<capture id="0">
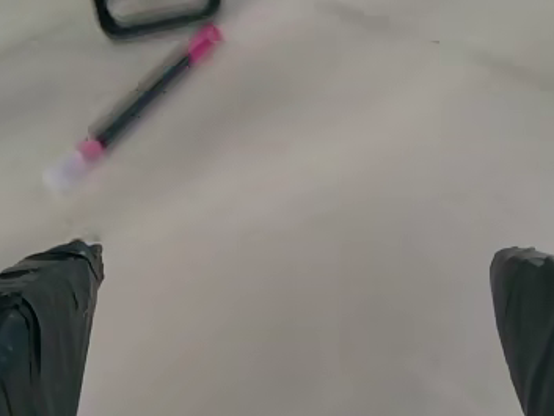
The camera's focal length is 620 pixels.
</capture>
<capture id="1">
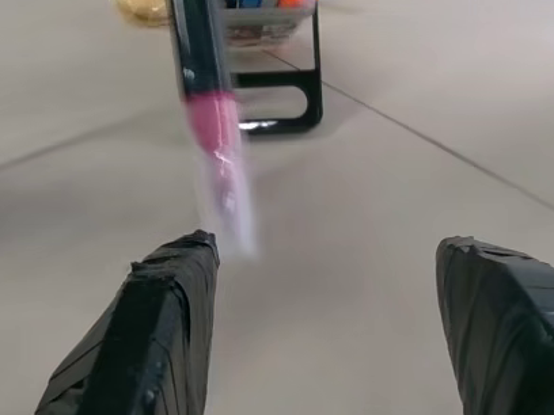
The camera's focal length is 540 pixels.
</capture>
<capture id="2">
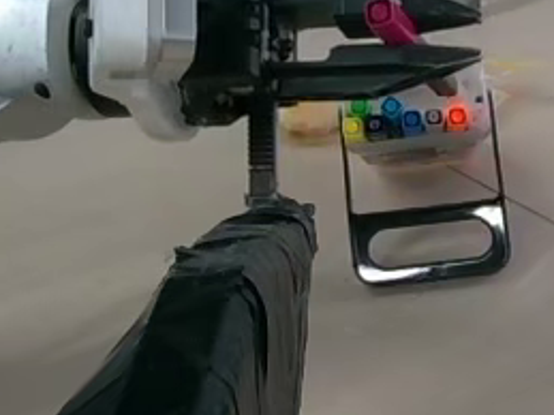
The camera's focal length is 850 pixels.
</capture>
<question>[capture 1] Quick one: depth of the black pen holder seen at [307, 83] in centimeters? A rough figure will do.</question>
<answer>About 30 cm.</answer>
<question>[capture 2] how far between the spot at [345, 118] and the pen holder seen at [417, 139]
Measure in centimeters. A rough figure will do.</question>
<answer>Estimated: 4 cm.</answer>
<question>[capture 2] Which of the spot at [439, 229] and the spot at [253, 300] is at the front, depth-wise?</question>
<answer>Going with the spot at [253, 300].</answer>
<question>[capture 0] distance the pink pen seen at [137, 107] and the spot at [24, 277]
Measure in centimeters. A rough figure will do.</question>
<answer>Just about 24 cm.</answer>
